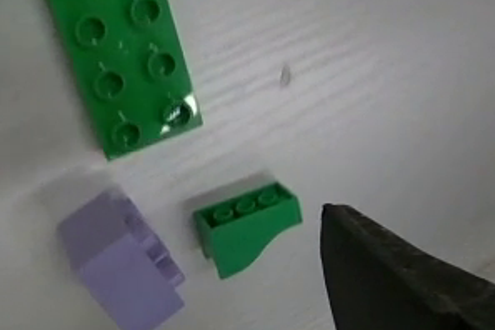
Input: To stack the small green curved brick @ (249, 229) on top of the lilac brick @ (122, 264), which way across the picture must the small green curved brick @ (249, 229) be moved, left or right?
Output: Left.
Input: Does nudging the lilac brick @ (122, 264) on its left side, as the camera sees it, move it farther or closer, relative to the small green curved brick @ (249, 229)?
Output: Closer.
